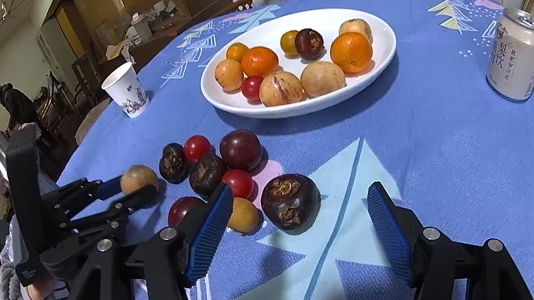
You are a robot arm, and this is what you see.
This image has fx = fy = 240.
In which direction, rightward or leftward from the camera, would a sideways sweep of the red fruit located at (x=240, y=183) bring it into contact with the paper cup?

leftward

Is the left half of the image free of the paper cup?

no

